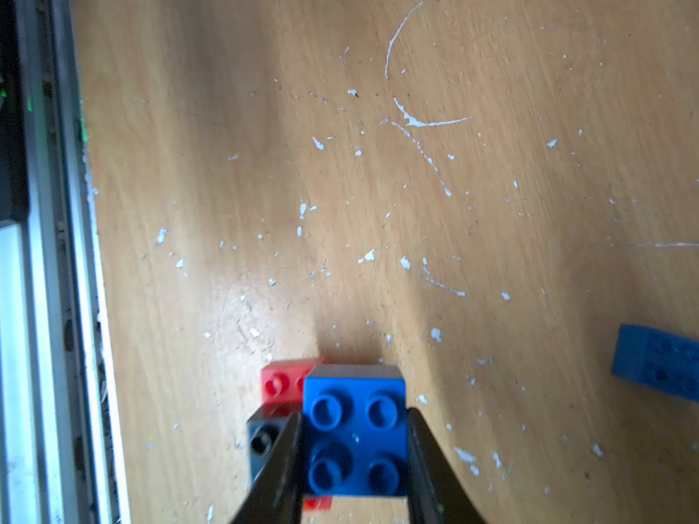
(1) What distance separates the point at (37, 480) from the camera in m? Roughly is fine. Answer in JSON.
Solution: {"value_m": 0.21}
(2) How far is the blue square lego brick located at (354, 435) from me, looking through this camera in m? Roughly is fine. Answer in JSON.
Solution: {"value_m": 0.09}
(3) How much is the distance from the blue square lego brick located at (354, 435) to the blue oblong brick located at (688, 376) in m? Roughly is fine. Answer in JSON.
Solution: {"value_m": 0.20}
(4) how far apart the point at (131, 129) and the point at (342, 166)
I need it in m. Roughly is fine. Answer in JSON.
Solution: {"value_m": 0.17}
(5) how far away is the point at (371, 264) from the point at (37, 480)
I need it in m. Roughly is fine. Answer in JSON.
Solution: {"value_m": 0.28}
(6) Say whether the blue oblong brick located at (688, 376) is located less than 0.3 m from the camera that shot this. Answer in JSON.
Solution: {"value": true}
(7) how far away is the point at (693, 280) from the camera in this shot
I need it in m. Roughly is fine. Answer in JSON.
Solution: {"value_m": 0.19}
